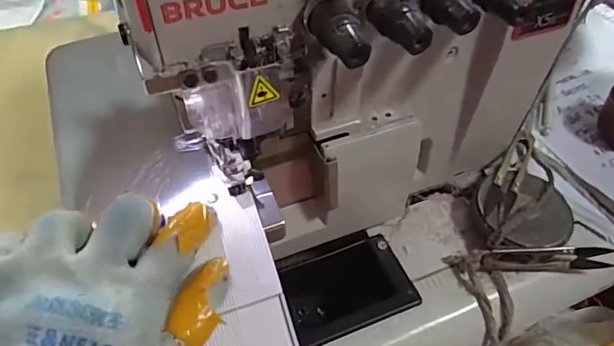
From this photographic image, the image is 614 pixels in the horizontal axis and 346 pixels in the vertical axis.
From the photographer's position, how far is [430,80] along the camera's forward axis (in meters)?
0.325

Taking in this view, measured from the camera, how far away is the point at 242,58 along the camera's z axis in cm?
25.3

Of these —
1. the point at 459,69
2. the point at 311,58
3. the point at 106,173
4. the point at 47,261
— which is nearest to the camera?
the point at 47,261

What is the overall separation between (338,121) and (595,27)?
48.2cm

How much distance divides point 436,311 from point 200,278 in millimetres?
198

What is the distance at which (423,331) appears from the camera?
340 millimetres

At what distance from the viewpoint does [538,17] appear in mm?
303

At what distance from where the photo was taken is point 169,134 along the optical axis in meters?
0.310

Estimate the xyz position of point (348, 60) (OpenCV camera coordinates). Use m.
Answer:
(0.020, -0.054, 0.228)

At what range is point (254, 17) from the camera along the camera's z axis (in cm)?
24.0

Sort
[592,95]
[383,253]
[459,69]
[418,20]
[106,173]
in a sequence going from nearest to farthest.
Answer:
1. [418,20]
2. [106,173]
3. [459,69]
4. [383,253]
5. [592,95]

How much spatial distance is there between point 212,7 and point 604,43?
54.6 cm

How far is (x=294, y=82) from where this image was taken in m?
0.268

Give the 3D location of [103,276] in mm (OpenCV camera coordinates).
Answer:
(-86, 43, 203)

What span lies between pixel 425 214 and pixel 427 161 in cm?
4.9

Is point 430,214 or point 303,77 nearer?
point 303,77

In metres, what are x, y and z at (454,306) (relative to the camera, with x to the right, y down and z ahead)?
(0.110, 0.100, 0.355)

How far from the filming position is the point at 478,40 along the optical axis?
1.024 ft

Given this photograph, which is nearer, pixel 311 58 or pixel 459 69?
pixel 311 58

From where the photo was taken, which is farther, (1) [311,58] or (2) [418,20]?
(1) [311,58]

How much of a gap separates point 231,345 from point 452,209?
240 millimetres

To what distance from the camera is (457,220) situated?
40.3cm

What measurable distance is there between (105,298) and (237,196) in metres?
0.099
